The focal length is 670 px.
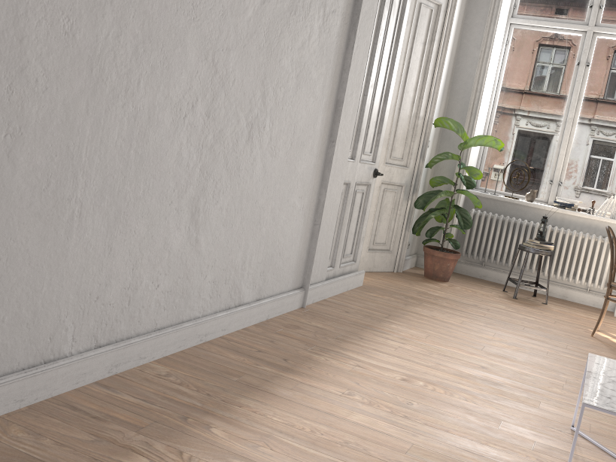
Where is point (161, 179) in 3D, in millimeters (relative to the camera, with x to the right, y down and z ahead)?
(-650, -229, 2986)

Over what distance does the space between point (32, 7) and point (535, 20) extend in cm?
625

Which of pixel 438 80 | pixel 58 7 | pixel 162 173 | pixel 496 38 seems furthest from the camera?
pixel 496 38

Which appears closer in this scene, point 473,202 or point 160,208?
point 160,208

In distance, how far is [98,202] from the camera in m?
2.66

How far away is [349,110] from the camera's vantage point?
4.76m

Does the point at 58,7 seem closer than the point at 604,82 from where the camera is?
Yes

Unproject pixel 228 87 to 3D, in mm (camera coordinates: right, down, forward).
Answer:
(-392, -707, 3300)

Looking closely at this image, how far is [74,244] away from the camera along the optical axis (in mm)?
2596

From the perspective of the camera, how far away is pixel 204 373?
3150 millimetres

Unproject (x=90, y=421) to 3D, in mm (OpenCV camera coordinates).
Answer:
(-796, 699, 2487)

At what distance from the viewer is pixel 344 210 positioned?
517 centimetres

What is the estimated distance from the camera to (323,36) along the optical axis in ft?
13.5

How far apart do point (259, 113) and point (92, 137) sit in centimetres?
124

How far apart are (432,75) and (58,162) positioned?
188 inches

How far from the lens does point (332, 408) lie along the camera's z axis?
9.83 ft

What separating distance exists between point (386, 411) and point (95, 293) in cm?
139

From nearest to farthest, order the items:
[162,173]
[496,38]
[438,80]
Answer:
1. [162,173]
2. [438,80]
3. [496,38]

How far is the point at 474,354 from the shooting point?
4279 mm

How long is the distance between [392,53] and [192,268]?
9.52 feet

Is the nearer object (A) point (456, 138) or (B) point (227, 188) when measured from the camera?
(B) point (227, 188)

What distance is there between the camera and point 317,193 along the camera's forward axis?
4.58 metres

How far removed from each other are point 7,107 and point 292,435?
1.58 meters
